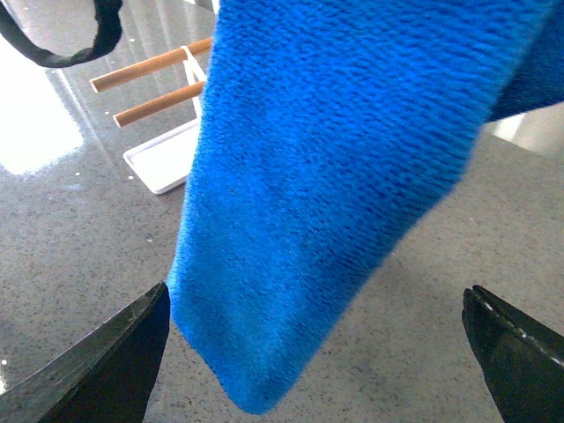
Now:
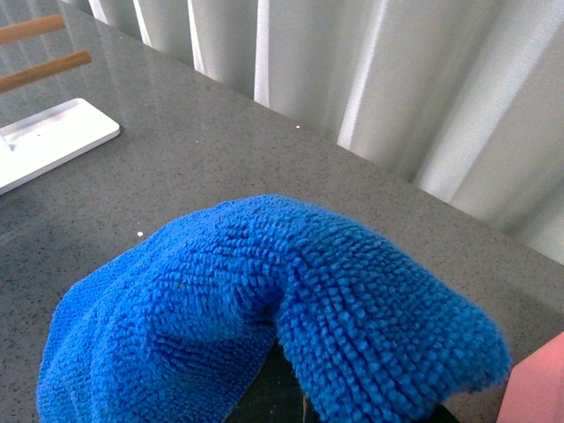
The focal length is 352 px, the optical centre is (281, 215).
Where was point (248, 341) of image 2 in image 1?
moved
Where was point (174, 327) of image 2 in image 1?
moved
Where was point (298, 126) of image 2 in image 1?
hidden
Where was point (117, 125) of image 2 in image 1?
hidden
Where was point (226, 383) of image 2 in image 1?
moved
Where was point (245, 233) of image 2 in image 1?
moved
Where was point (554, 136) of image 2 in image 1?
out of view
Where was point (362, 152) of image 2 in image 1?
[527, 142]
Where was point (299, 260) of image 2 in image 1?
moved
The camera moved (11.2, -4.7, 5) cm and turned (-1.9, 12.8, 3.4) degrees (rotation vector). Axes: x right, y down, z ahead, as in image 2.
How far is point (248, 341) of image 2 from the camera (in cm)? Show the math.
In image 1: it moved, so can't triangulate
Estimated depth ≈ 8.6 cm
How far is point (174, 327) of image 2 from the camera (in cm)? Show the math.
In image 1: it moved, so can't triangulate
Estimated depth ≈ 7.9 cm
